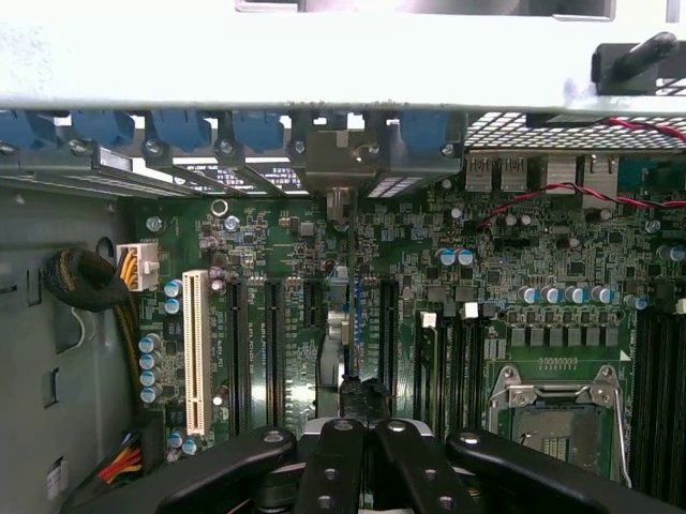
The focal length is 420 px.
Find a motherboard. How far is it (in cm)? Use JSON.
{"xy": [491, 321], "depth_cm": 23.0}
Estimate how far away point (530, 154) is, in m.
0.198
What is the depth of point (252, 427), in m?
0.233
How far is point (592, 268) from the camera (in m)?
0.230
